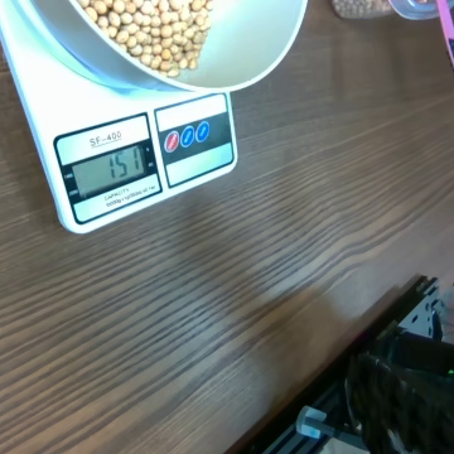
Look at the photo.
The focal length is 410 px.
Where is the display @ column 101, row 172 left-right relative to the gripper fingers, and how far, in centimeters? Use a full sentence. I need to move sideways to line up with the display @ column 101, row 172, and the move is 4.3 cm left.
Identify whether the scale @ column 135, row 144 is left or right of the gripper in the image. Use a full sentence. Relative to the gripper, the scale @ column 135, row 144 is on the left.
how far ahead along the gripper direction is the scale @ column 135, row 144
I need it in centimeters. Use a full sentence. Counting only the direction the gripper points, the scale @ column 135, row 144 is ahead of the jaw tips by 19.2 cm.
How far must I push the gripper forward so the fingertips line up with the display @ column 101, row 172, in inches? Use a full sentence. The approach-axis offset between the TCP and the display @ column 101, row 172 is 6.8 in.
